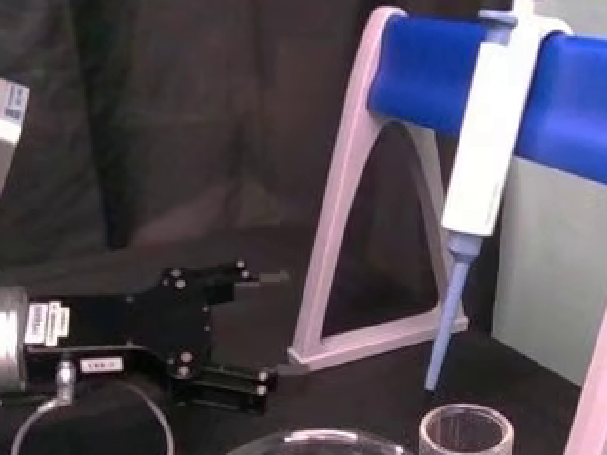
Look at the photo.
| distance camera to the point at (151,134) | 86.5 cm. |
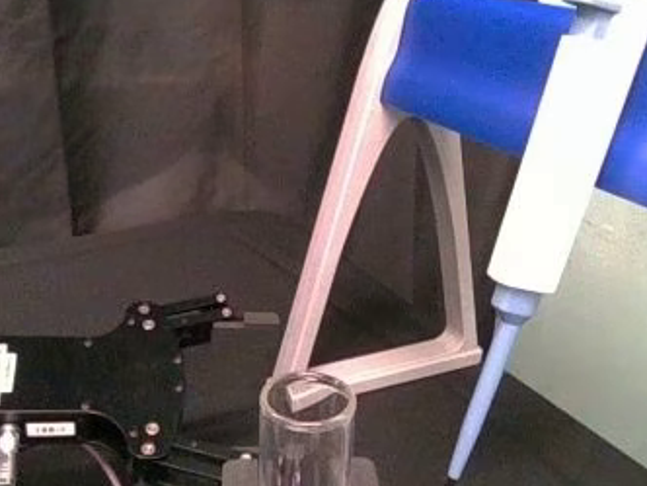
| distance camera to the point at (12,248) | 73.4 cm. |
